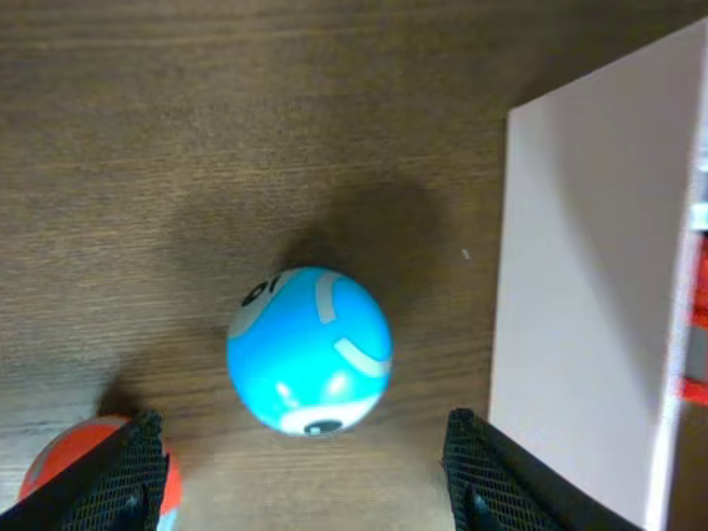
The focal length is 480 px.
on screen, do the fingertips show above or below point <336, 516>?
Above.
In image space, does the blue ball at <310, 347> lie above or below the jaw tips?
Above.
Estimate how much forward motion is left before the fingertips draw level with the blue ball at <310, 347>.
5.6 centimetres.
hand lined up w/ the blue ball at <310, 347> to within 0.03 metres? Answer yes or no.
Yes.
